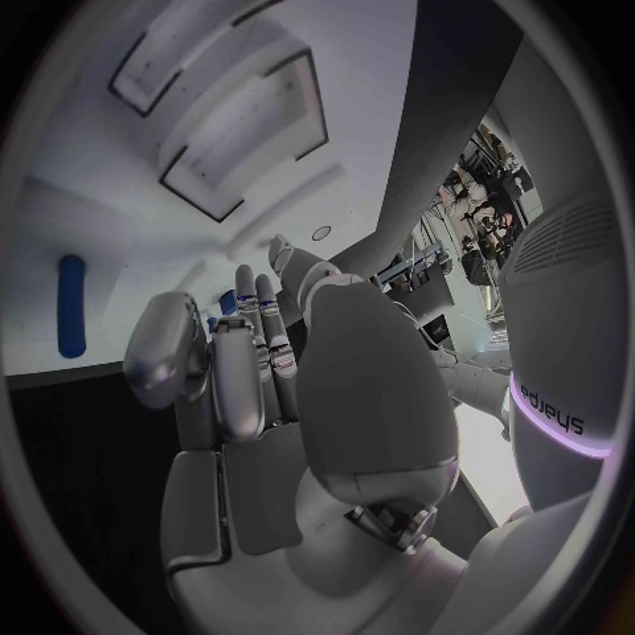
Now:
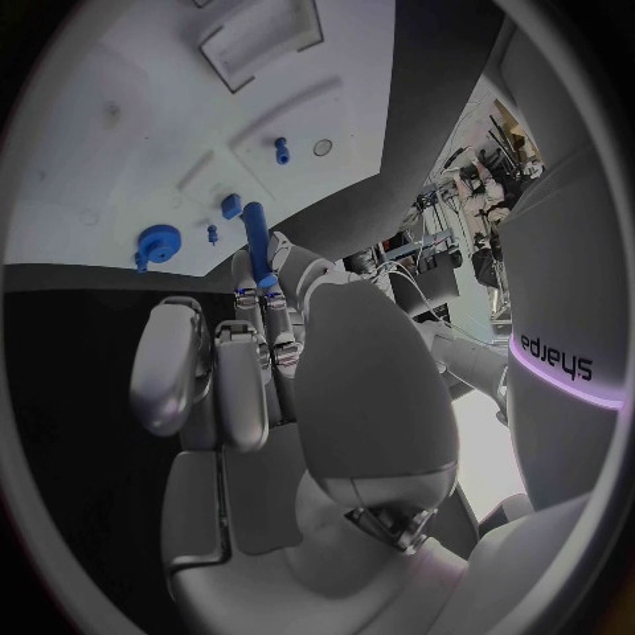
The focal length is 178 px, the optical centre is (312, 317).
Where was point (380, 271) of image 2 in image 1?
hidden
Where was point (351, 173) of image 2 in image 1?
[348, 240]
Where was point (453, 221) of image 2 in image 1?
[439, 229]
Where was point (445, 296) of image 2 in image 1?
[440, 307]
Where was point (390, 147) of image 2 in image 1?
[387, 207]
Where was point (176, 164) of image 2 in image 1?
[166, 280]
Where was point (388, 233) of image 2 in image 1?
[382, 266]
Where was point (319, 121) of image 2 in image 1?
[318, 212]
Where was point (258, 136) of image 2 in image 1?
[253, 242]
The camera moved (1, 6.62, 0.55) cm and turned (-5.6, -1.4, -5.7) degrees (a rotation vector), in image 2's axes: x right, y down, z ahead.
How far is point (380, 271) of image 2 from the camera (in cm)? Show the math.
Match in image 1: hidden, so can't triangulate
Estimated depth ~ 129.6 cm
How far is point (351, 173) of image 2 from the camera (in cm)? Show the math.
Match in image 1: (348, 240)
Lens distortion: too large to triangulate
Estimated depth ~ 23.7 cm
